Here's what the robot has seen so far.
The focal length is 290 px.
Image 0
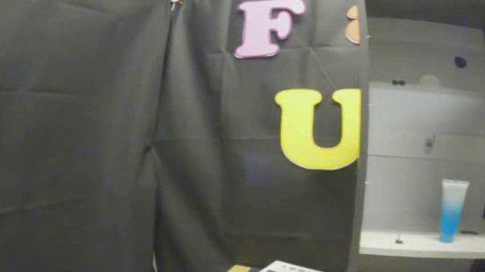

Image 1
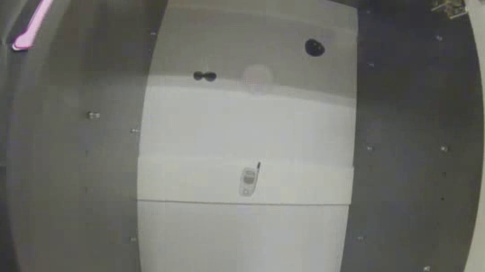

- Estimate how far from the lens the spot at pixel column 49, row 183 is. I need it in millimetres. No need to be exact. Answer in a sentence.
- The camera is 145mm from the spot at pixel column 49, row 183.
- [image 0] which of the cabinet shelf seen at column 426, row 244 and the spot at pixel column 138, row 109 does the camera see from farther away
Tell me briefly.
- The spot at pixel column 138, row 109 sits farther back.
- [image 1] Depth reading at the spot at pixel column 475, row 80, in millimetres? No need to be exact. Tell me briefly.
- Close to 235mm.
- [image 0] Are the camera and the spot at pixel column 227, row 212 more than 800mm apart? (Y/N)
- Y
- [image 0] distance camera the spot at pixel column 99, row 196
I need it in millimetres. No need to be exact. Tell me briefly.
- I'd say 932mm.
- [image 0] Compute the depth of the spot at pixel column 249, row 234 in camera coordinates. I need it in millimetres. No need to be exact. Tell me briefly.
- Looks like 1052mm.
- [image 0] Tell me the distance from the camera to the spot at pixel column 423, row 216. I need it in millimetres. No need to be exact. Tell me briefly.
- Looks like 618mm.
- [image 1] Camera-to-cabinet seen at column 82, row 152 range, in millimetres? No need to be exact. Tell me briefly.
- Maybe 202mm.
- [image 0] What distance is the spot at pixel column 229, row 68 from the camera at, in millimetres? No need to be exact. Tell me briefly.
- 1173mm or so.
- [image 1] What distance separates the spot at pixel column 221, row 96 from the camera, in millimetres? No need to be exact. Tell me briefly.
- 476mm from the camera.
